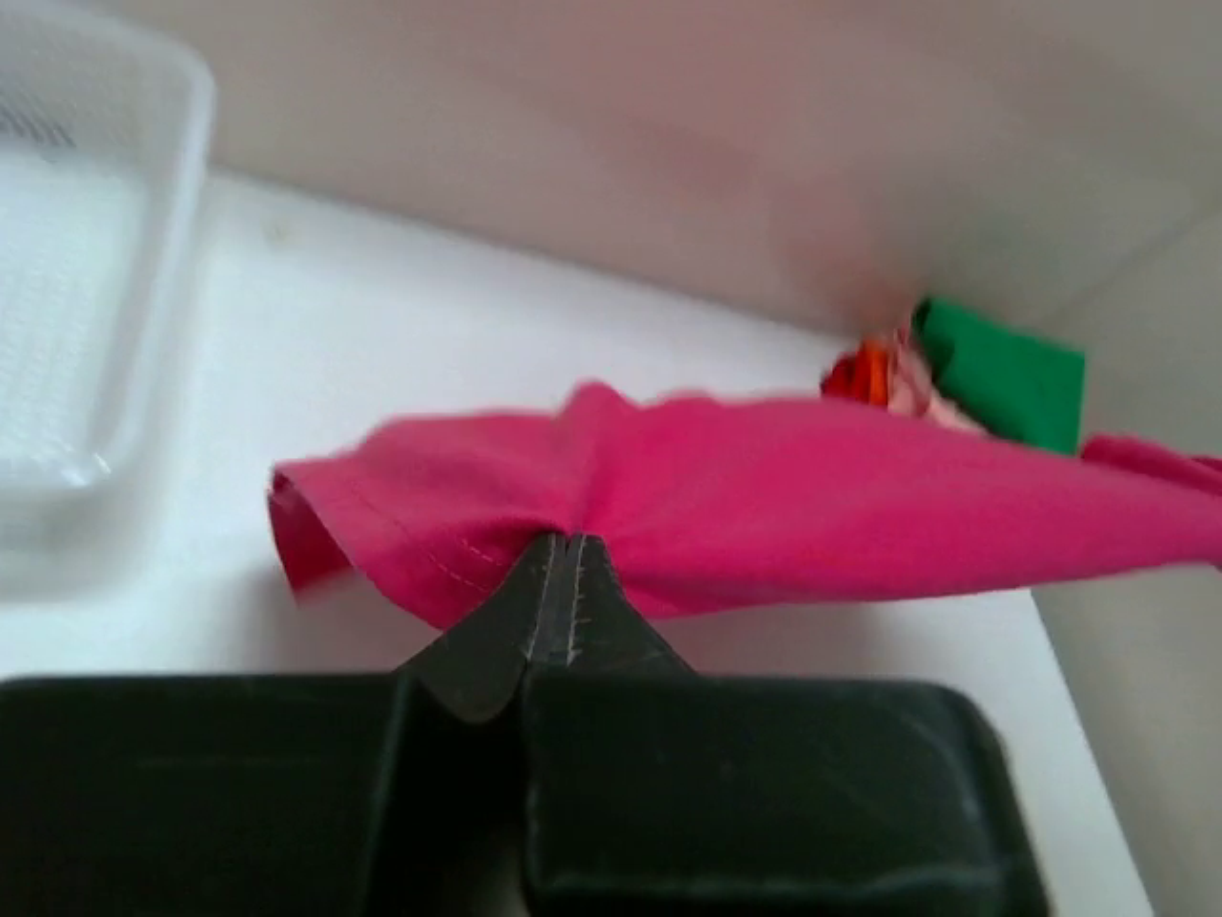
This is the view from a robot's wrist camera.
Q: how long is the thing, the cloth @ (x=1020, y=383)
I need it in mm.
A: Approx. 184 mm
